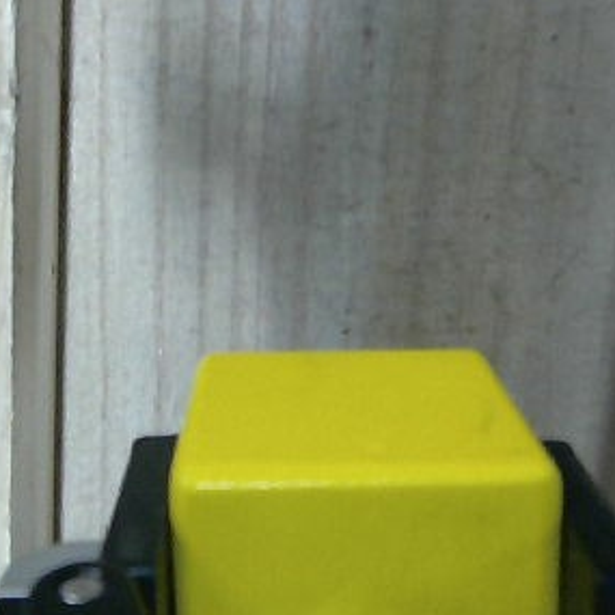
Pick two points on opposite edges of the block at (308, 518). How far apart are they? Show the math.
Actual span ≈ 5.0 cm
Edge pixels: (171, 518), (557, 518)
Span in pixels = 557 − 171 = 386 px
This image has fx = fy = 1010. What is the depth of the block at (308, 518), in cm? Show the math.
Distance = focal length × actual span ÷ span in pixels = 1010 × 5.0 ÷ 386 = 13.1 cm
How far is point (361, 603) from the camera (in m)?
0.131
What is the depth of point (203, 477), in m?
0.130
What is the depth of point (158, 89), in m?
0.240
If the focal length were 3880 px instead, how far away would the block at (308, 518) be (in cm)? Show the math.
Distance = focal length × actual span ÷ span in pixels = 3880 × 5.0 ÷ 386 = 50.3 cm
